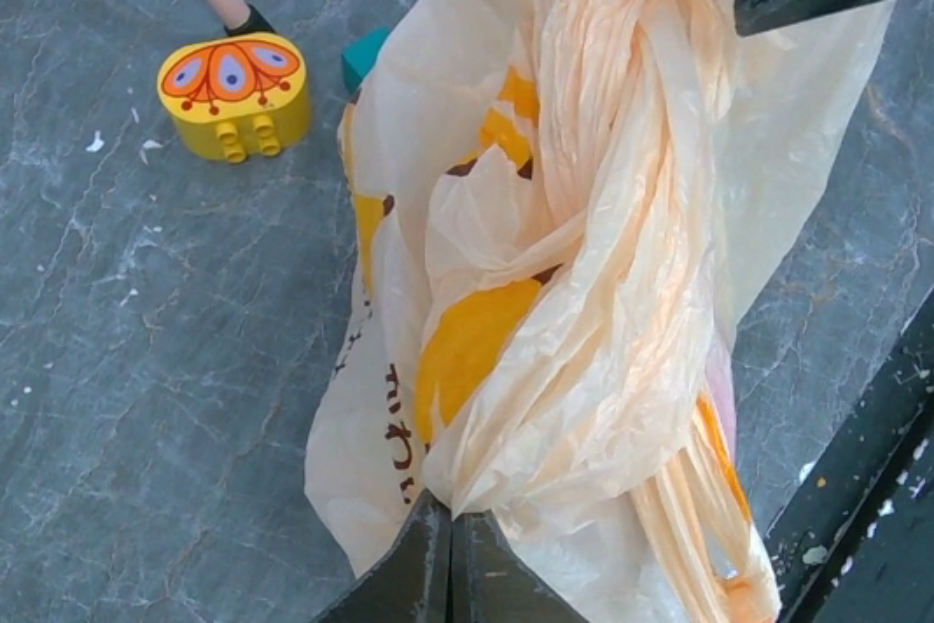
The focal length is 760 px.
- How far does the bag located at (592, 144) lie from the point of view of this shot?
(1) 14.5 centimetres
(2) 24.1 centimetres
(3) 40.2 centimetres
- (1)
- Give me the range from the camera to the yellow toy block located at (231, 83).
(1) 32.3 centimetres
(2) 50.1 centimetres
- (1)
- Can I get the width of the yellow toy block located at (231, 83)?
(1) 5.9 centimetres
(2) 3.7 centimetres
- (1)
